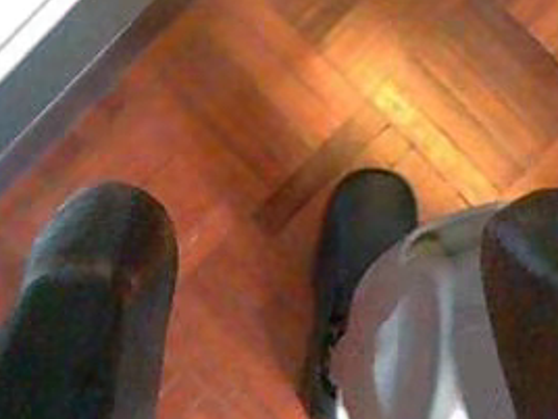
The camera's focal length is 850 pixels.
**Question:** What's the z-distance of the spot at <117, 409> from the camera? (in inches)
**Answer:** Around 2.7in.

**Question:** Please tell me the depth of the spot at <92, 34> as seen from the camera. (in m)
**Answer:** Close to 0.584m.

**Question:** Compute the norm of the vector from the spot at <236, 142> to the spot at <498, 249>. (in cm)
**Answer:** Estimated: 54.0cm.

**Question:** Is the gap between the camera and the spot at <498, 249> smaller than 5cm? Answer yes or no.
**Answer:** No.

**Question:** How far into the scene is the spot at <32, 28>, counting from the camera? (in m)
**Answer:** About 0.565m from the camera.

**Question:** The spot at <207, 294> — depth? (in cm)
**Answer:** Maybe 63.9cm.

